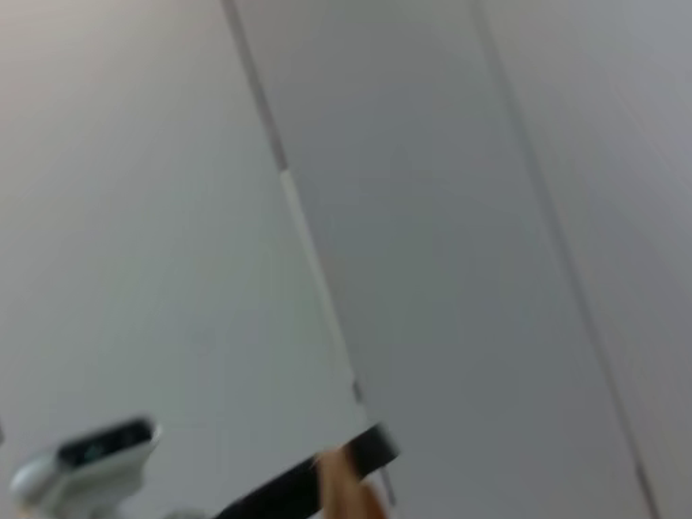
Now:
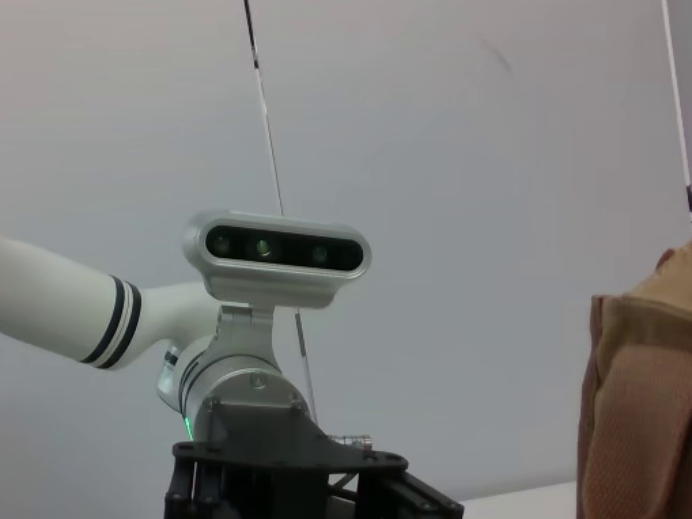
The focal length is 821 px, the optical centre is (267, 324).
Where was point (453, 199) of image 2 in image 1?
[162, 467]
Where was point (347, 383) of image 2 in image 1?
out of view
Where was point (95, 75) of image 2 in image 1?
out of view
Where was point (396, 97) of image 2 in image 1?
[98, 385]
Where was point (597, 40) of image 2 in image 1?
[260, 318]
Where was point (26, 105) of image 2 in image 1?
out of view
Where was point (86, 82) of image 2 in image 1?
out of view
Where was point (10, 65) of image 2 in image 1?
out of view
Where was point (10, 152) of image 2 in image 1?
out of view
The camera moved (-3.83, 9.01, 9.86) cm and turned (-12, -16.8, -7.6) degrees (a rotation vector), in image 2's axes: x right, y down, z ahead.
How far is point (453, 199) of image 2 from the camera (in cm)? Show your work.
Match in image 1: (162, 467)
Lens distortion: small
Without the rotation = (162, 467) rotated by (12, 16.8, 7.6) degrees = (398, 294)
Parallax in y = 294 − 199 = 95 px
Pixels from centre = 294 − 324 = -30 px
Depth = (focal length × move down − pixels from centre × move ahead) ÷ parallax = (821 × 9.01 − (-30) × 9.86) ÷ 95 = (7397.21 − (-295.8)) ÷ 95 = 7693.01 ÷ 95 = 81.0 cm
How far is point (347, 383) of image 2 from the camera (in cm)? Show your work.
Match in image 1: out of view, so can't triangulate
Depth by eye ≈ 82.1 cm
